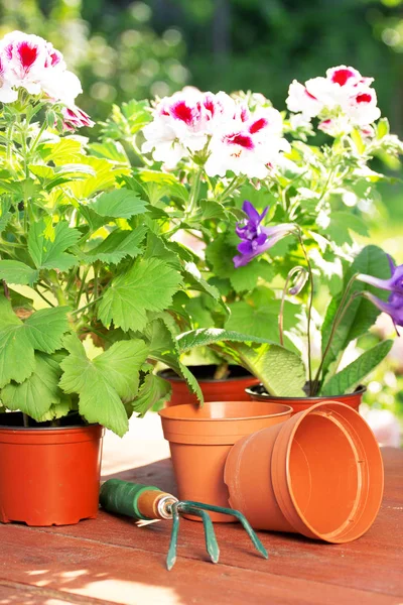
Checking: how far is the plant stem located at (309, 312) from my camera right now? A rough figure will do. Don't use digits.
One thousand two hundred eighty-nine millimetres
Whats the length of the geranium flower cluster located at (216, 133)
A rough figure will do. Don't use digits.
One hundred twenty-six millimetres
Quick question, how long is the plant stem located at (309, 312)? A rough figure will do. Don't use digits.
One hundred fifty-one millimetres
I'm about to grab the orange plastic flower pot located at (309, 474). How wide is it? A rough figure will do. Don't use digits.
One hundred thirty-two millimetres
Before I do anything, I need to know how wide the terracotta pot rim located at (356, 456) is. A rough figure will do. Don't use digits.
One hundred seventeen millimetres
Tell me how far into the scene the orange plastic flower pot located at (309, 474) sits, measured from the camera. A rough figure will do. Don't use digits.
One thousand one hundred seventy-one millimetres
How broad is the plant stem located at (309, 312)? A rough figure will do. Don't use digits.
Three millimetres
